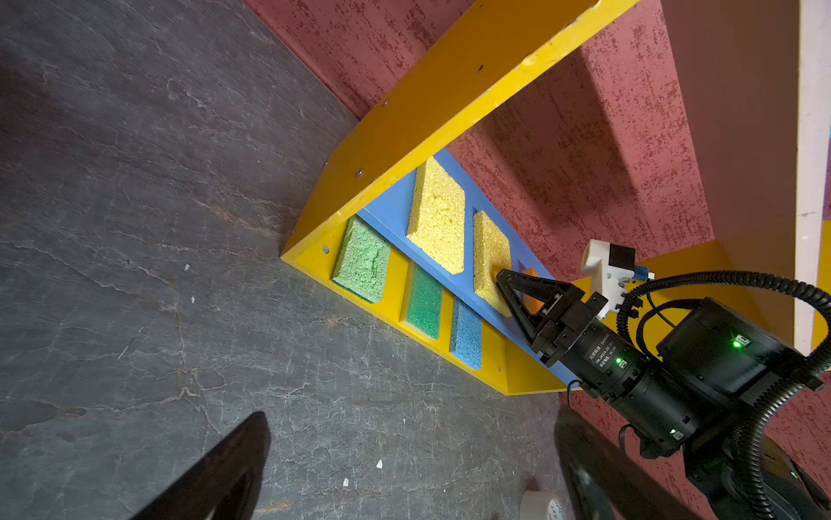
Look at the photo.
the green sponge seen at column 359, row 275 range from camera: 379 millimetres.
the yellow sponge seen at column 436, row 212 from gripper fingertips: 246 millimetres.
jaw tip to the blue sponge seen at column 465, row 336 distance: 445 millimetres.
end effector lateral offset to the green sponge seen at column 359, row 275: 64 millimetres left.
